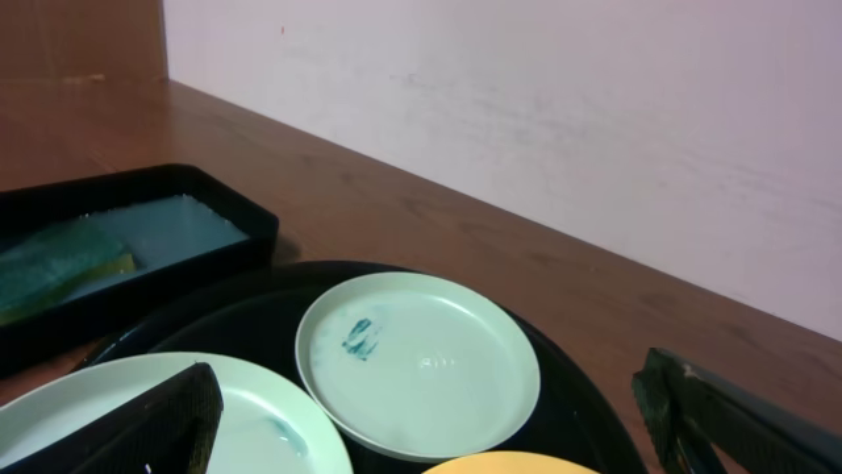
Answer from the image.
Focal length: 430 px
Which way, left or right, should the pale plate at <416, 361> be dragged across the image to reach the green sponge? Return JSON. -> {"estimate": "left"}
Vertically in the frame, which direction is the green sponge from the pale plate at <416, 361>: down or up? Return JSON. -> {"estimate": "up"}
